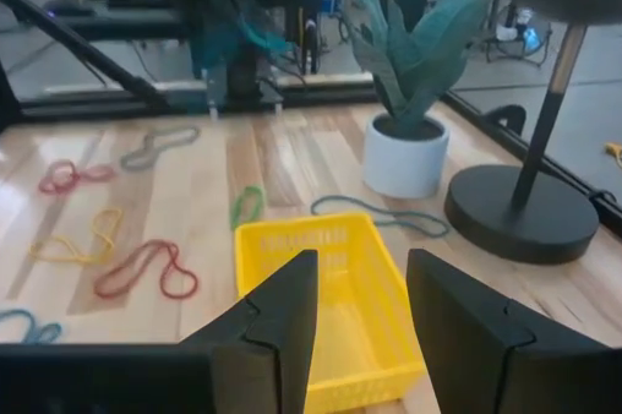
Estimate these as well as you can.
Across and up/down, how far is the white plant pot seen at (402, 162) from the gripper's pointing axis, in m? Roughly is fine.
0.07 meters right / 0.06 meters down
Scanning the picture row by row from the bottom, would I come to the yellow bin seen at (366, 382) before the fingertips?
Yep
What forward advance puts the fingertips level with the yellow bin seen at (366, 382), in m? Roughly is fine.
About 0.08 meters
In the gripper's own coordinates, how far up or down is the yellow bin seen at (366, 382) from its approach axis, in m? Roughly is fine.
0.13 meters down
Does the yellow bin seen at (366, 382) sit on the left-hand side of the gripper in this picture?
Nope
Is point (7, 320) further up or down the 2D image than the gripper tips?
Down
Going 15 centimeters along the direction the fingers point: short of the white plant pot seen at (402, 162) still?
Yep
